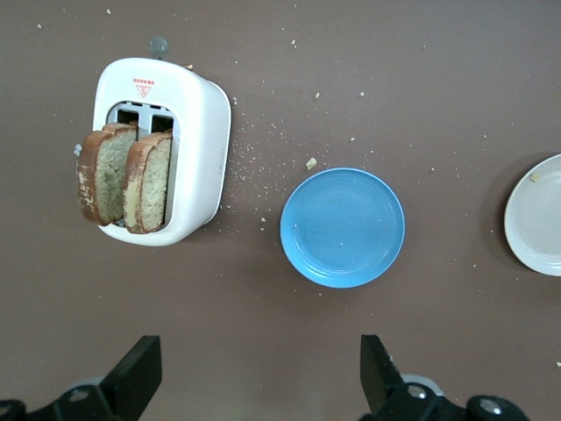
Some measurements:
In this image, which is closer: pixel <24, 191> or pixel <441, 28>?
Pixel <441, 28>
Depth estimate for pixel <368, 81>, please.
517 millimetres
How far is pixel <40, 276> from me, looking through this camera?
619 millimetres
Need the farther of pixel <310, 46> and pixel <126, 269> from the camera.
Pixel <126, 269>
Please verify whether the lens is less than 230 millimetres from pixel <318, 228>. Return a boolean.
False
